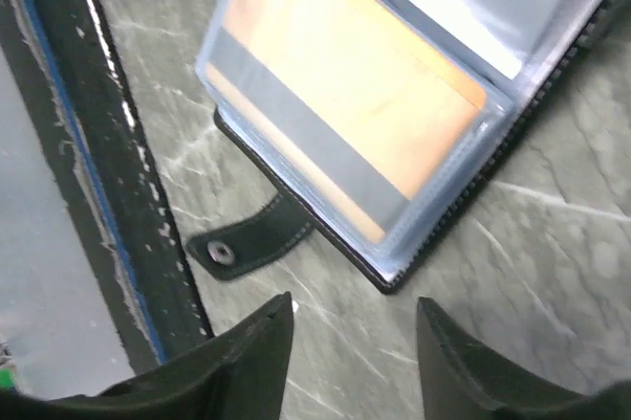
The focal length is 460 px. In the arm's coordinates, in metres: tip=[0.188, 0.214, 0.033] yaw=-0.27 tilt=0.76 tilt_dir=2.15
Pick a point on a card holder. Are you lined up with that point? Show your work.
Card holder: pixel (366, 115)
Where the gripper would land if lowered straight down: (384, 284)
Gap right in the image ≈ 0.004 m
Gap up in the image ≈ 0.060 m
Image right, in the arm's axes = (cos(yaw), sin(yaw)) = (cos(-0.27), sin(-0.27)) = (0.964, -0.267)
Image up, in the arm's axes = (-sin(yaw), cos(yaw)) = (0.267, 0.964)
Move = gap right * image right + gap up * image up = 0.004 * (0.964, -0.267) + 0.060 * (0.267, 0.964) = (0.020, 0.057) m
Goal = tip + move = (0.188, 0.214) + (0.020, 0.057) = (0.208, 0.271) m
Distance to move = sqrt(0.020^2 + 0.057^2) = 0.060 m
Lined up (within 0.02 m)? 0.060 >= 0.02, so no
